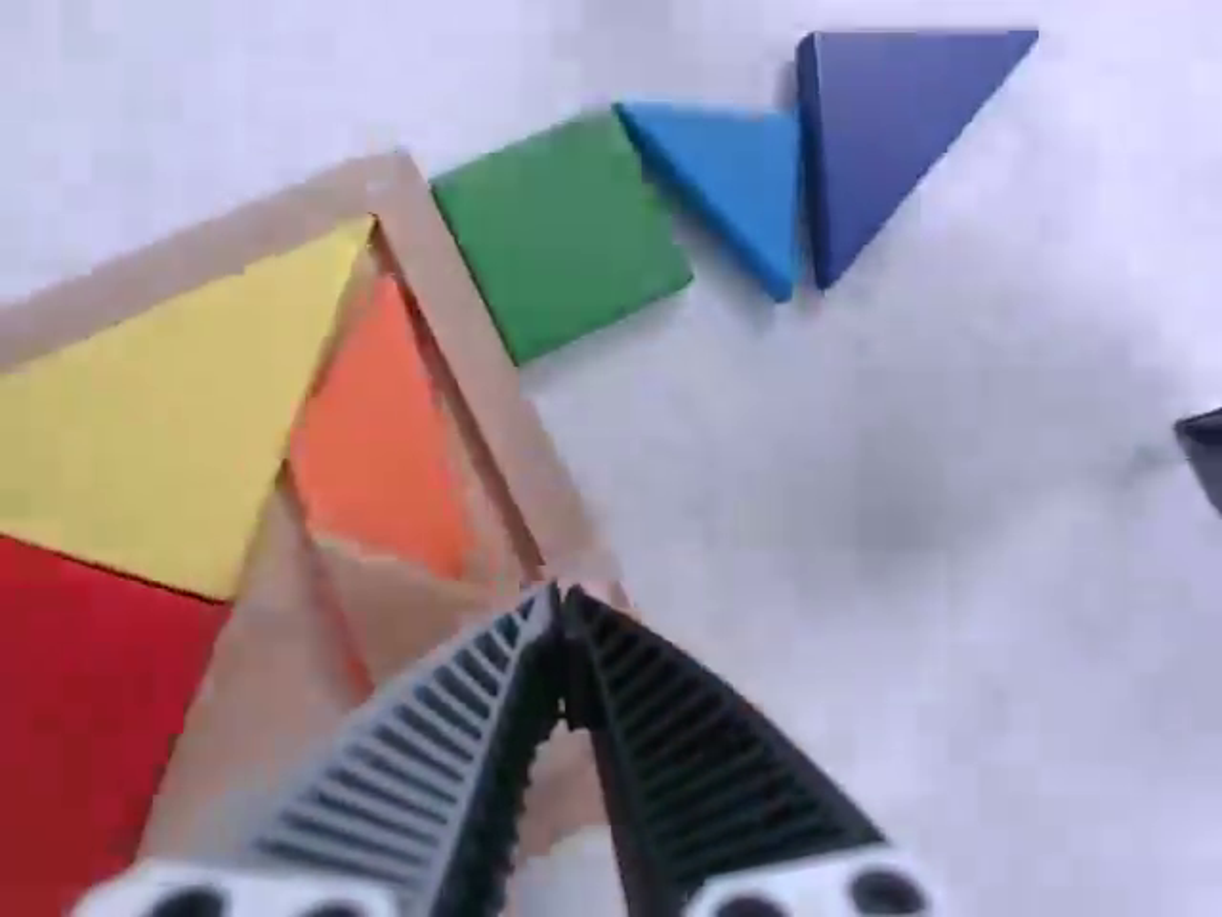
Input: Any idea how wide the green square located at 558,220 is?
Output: 33 mm
